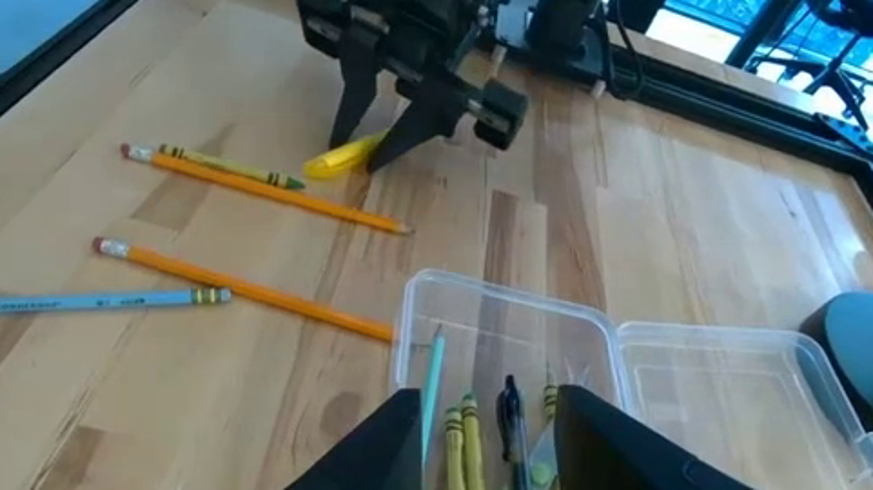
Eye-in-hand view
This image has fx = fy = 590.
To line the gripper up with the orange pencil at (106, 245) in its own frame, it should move 0.186 m left and 0.023 m down.
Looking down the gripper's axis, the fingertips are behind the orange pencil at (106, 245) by 0.211 m.
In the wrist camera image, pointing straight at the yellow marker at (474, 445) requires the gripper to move down.
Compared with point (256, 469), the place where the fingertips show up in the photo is higher.
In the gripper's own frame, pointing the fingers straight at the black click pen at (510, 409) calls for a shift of 0.032 m right and 0.106 m down.
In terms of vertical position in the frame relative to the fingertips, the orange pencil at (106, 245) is further up.
